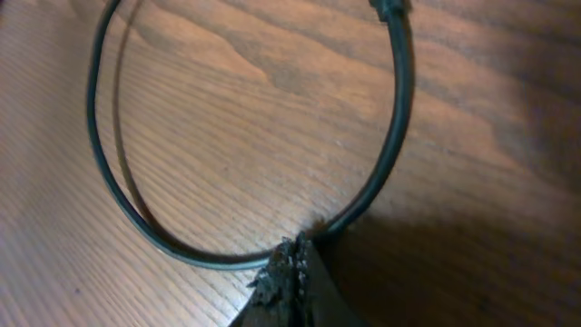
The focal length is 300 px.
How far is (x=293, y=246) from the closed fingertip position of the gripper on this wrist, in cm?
0.8

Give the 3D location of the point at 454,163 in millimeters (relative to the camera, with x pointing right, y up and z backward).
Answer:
(50, -1, -89)

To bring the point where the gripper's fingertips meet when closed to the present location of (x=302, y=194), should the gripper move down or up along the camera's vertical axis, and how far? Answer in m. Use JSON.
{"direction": "up", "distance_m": 0.023}

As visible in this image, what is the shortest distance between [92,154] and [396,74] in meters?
0.157

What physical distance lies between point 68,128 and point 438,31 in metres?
0.197

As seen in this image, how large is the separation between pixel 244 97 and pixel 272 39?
2.8 centimetres

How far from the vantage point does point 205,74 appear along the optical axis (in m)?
0.137

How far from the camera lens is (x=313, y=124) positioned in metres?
0.110

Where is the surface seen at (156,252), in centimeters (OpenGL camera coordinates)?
(-5.7, -4.0, -12.8)

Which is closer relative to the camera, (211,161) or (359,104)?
(359,104)

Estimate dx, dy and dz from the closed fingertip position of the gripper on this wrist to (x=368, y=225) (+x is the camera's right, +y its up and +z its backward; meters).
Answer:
(0.026, 0.014, 0.000)

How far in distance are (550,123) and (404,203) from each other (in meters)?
0.045

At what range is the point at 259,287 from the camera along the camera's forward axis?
0.235 feet

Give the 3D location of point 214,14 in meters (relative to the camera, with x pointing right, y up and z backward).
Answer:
(-0.035, 0.072, -0.142)

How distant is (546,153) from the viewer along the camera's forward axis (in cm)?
8.0

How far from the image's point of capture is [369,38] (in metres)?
0.108

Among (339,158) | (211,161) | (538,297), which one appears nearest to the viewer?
(538,297)

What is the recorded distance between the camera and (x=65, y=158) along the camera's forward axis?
16.8 centimetres

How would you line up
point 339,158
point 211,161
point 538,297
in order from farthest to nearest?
point 211,161
point 339,158
point 538,297

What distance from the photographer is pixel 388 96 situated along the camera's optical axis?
0.101 metres

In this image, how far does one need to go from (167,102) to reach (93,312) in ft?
0.344

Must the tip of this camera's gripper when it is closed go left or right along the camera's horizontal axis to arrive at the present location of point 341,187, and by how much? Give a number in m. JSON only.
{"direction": "right", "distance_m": 0.019}

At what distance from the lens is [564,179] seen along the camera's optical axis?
0.077m

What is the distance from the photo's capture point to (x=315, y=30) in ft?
0.385

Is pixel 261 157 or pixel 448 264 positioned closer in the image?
pixel 448 264

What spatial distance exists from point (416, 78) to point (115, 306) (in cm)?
15.6

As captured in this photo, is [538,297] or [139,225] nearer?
[538,297]
